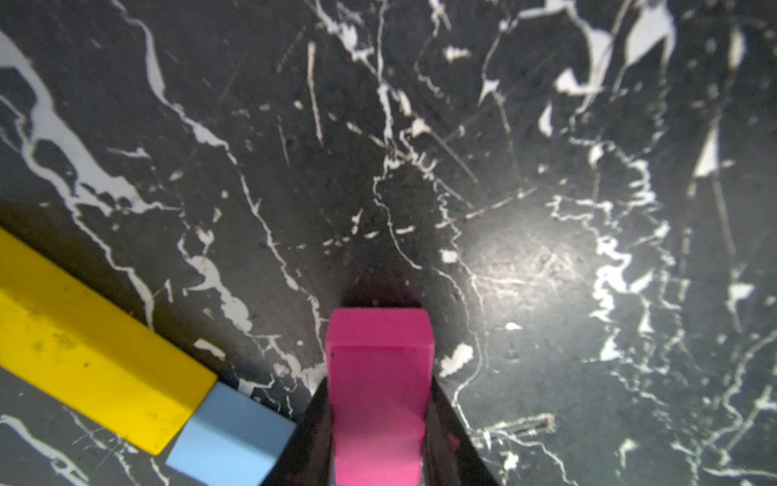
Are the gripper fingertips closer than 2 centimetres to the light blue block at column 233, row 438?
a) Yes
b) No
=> b
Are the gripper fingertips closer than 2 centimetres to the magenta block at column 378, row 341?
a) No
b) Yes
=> a
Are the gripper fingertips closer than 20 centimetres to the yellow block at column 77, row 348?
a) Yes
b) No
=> a
